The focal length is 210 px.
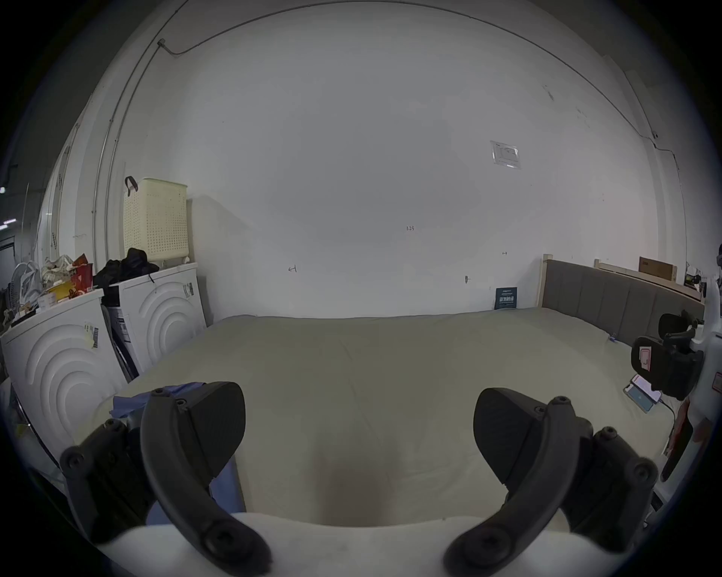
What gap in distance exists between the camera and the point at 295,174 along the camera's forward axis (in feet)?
3.325

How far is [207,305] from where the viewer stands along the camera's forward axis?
1.176 metres

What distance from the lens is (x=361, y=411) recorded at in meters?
0.456

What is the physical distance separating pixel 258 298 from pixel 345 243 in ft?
1.966

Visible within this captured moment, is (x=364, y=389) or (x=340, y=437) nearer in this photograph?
(x=340, y=437)

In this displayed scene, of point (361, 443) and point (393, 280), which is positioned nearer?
point (361, 443)

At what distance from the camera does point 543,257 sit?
41.94 inches

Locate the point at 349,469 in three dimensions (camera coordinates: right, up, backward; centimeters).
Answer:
(-2.3, -33.2, -30.0)

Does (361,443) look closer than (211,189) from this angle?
Yes

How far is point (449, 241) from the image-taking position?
3.587 ft

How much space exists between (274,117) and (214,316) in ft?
4.299

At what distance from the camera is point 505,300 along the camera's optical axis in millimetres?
1156

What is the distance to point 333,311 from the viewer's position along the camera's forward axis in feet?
3.857

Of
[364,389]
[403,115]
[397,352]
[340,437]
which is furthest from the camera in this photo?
[403,115]

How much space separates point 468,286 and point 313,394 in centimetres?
102.3

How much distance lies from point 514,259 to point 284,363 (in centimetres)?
137.2

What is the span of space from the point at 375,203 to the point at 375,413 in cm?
95.4

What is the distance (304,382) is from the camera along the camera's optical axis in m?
0.569

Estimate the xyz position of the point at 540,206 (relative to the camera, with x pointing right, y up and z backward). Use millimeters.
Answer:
(1200, 560, -1027)

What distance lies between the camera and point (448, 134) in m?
0.953

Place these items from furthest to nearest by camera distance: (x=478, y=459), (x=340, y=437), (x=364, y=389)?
(x=364, y=389) > (x=340, y=437) > (x=478, y=459)

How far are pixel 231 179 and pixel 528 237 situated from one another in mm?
1880

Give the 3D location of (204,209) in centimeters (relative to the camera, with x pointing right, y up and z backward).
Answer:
(-98.4, 50.5, -104.2)
